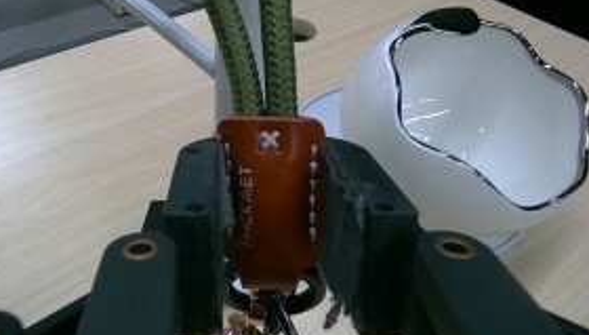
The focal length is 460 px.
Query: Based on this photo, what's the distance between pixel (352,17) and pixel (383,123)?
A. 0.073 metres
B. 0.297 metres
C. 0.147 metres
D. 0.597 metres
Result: B.
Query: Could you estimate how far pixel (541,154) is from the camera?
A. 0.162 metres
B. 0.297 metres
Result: B.
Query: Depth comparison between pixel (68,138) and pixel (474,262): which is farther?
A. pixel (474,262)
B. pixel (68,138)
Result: B.
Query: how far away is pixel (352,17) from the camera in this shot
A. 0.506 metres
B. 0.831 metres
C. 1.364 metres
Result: A.
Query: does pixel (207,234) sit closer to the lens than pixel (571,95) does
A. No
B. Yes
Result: B.
